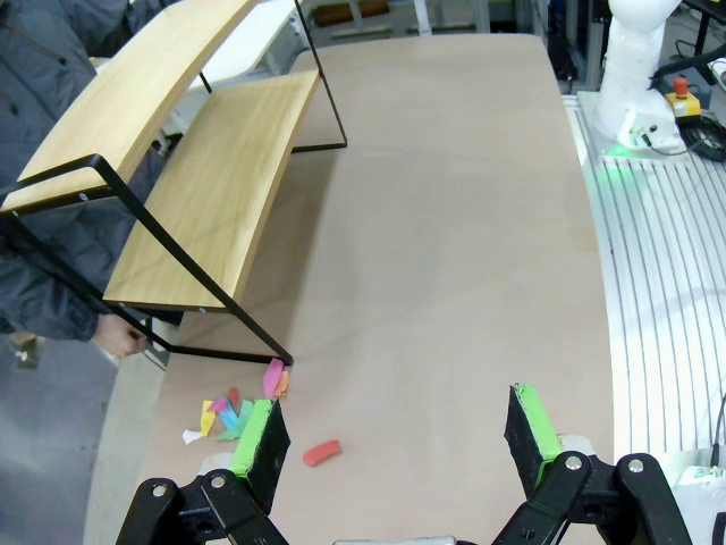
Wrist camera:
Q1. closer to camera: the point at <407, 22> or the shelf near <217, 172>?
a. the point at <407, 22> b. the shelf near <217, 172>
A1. b

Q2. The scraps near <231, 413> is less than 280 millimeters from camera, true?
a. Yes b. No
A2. b

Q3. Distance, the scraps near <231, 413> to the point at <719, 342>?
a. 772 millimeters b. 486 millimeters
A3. a

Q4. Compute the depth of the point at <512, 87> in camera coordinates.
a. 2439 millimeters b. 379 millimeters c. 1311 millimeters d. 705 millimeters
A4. d

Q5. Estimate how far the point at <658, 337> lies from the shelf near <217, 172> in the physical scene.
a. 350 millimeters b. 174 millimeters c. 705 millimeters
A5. c

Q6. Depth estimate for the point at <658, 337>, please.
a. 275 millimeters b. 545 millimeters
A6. b

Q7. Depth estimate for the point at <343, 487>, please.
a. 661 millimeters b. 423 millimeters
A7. b

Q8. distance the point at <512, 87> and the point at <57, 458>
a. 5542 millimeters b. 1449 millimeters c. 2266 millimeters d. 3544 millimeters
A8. c

